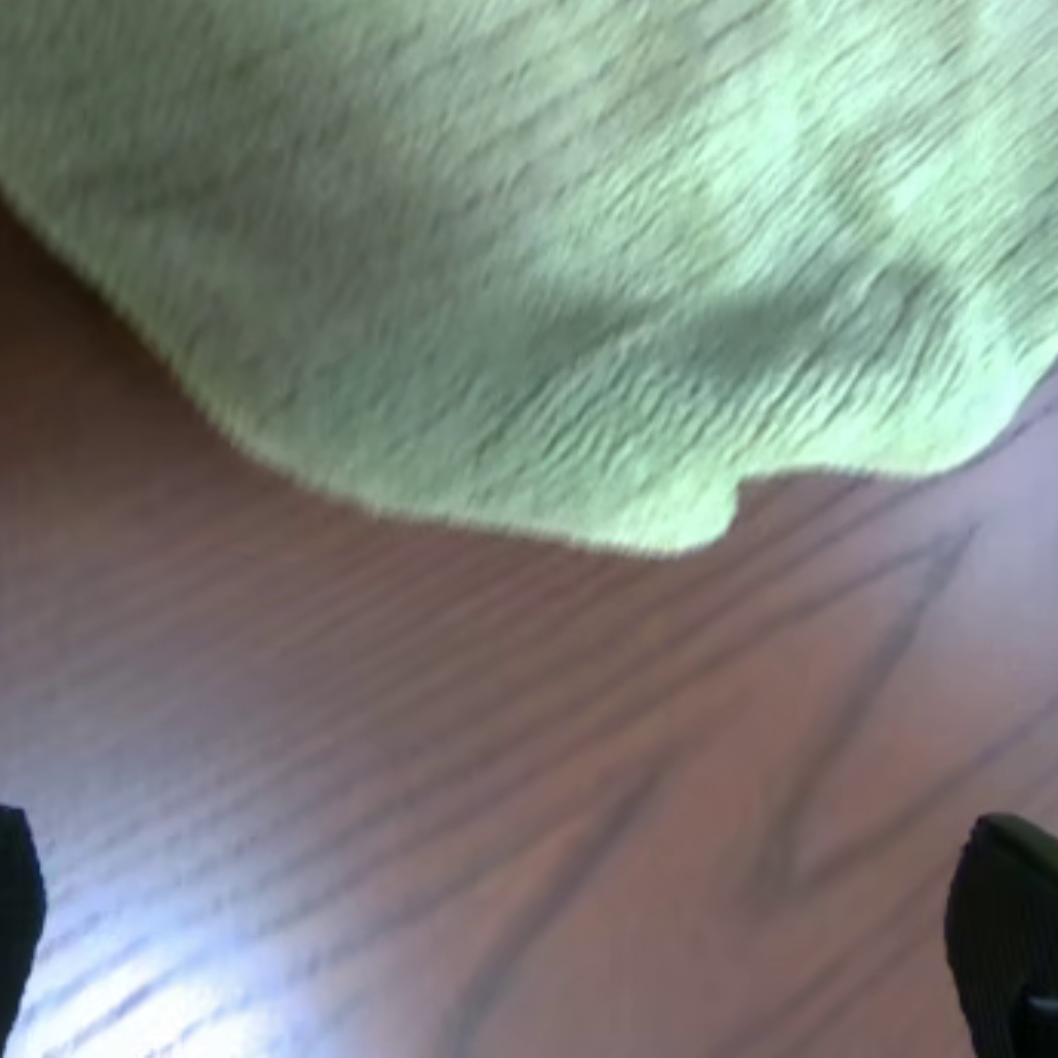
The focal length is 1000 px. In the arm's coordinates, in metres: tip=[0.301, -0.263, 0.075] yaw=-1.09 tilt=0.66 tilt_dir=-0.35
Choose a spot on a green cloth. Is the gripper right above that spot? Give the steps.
Green cloth: pixel (576, 232)
Going straight down, the gripper lands at: (230, 690)
Offset right in the image: about 0.064 m
Offset up in the image: about 0.083 m
Image right, in the arm's axes = (cos(yaw), sin(yaw)) = (cos(-1.09), sin(-1.09)) = (0.462, -0.887)
Image up, in the arm's axes = (-sin(yaw), cos(yaw)) = (0.887, 0.462)
Move = offset right * image right + offset up * image up = 0.064 * (0.462, -0.887) + 0.083 * (0.887, 0.462) = (0.103, -0.018) m
Goal = tip + move = (0.301, -0.263) + (0.103, -0.018) = (0.404, -0.281) m
Length of the move = sqrt(0.103^2 + (-0.018)^2) = 0.105 m
Lined up (within 0.02 m)? 0.105 >= 0.02, so no
